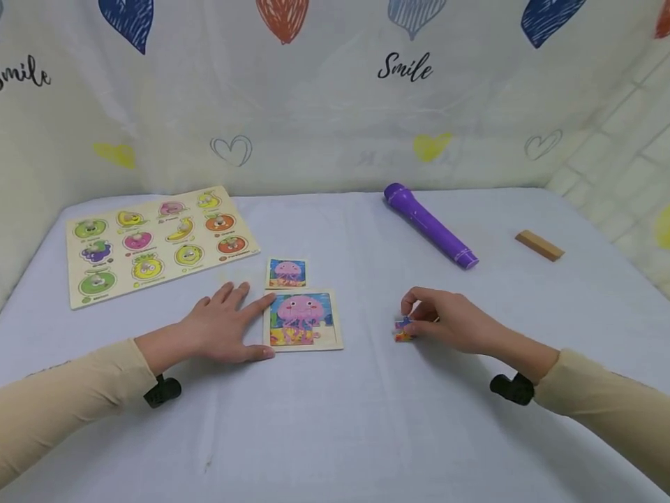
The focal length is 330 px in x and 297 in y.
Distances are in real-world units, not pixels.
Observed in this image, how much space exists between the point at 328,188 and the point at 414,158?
0.185m

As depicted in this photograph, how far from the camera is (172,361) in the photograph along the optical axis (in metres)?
0.322

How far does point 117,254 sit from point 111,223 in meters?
0.091

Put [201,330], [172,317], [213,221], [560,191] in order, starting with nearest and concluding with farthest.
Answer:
1. [201,330]
2. [172,317]
3. [213,221]
4. [560,191]

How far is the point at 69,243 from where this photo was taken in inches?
20.73

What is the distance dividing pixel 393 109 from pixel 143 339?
0.564m

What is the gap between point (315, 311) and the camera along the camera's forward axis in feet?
1.586

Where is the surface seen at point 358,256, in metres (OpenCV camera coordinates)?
(0.041, 0.010, 0.577)

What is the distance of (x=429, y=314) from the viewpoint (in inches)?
17.98

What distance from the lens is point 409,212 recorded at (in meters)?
0.640

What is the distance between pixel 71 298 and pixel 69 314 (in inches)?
1.11

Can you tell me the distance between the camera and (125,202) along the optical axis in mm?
614

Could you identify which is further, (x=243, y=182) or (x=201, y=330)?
(x=243, y=182)

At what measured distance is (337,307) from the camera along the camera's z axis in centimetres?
49.4

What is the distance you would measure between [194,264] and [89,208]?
27.7cm

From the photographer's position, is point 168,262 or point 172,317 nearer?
point 172,317

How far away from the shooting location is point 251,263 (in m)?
0.545

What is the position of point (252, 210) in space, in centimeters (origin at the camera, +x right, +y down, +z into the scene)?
(-16.1, -9.0, 63.2)

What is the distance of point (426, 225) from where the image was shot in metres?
0.616

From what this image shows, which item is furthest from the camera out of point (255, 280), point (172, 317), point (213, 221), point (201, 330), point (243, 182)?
point (243, 182)

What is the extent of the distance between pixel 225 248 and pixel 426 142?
1.468 feet

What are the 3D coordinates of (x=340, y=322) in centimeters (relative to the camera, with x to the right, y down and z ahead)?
(0.7, 11.3, 47.5)

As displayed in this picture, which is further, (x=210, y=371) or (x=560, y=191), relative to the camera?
(x=560, y=191)
